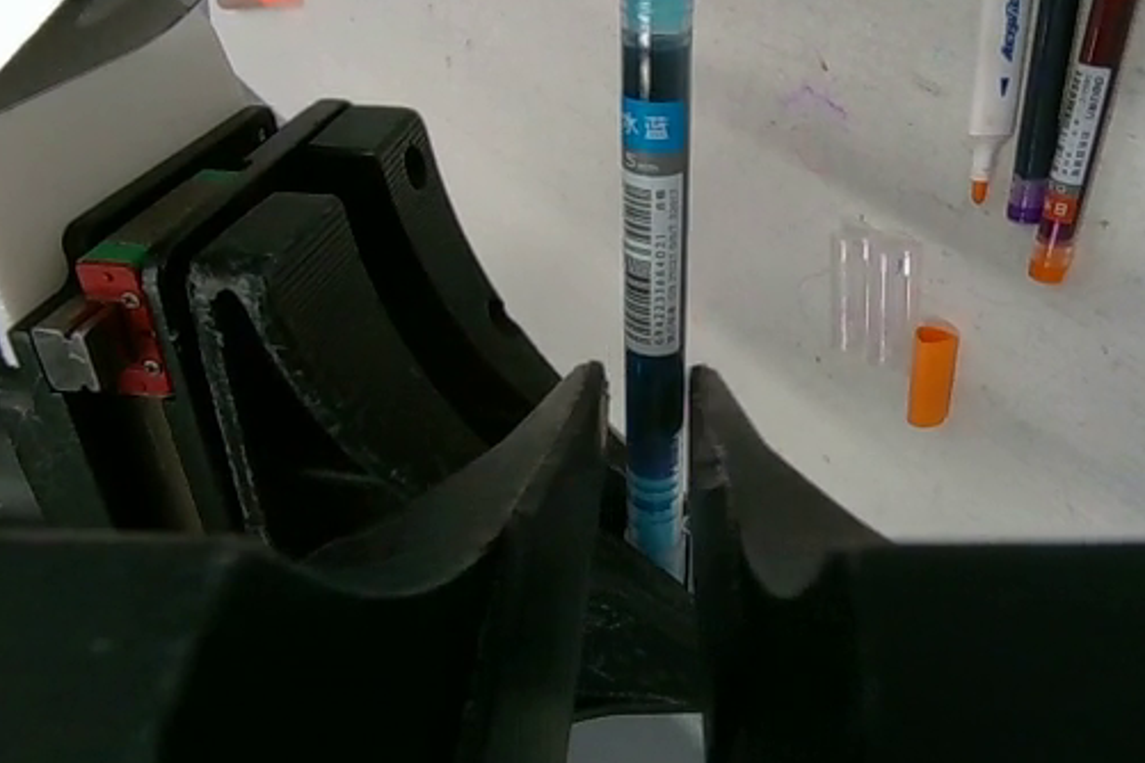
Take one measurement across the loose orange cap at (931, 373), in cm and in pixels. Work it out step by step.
True size ≈ 3.3 cm
Endpoints: (924, 428), (938, 326)
Apparent size = √((938 - 924)² + (428 - 326)²) = 103 px
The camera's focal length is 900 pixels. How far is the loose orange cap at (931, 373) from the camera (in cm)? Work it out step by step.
Distance = focal length · true size / apparent size = 900 · 3.3 / 103 = 28.8 cm
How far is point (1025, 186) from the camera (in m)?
0.236
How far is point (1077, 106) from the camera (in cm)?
21.9
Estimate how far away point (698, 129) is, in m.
0.327
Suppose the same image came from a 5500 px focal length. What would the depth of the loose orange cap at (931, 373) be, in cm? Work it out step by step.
Distance = focal length · true size / apparent size = 5500 · 3.3 / 103 = 176.2 cm
